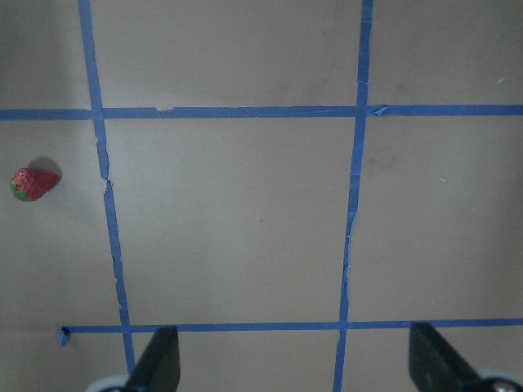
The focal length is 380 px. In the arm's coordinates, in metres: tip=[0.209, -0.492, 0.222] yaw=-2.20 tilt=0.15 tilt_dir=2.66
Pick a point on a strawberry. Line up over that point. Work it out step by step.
Strawberry: pixel (31, 183)
Spot straight below the gripper: (271, 198)
Error right in the image ≈ -0.218 m
Error up in the image ≈ 0.027 m
Image right, in the arm's axes = (cos(yaw), sin(yaw)) = (cos(-2.20), sin(-2.20)) = (-0.589, -0.808)
Image up, in the arm's axes = (-sin(yaw), cos(yaw)) = (0.808, -0.589)
Move = error right * image right + error up * image up = -0.218 * (-0.589, -0.808) + 0.027 * (0.808, -0.589) = (0.150, 0.160) m
New position = tip + move = (0.209, -0.492) + (0.150, 0.160) = (0.359, -0.332) m
Length of the move = sqrt(0.150^2 + 0.160^2) = 0.219 m
Lined up before the move (within 0.02 m)? 0.219 >= 0.02, so no
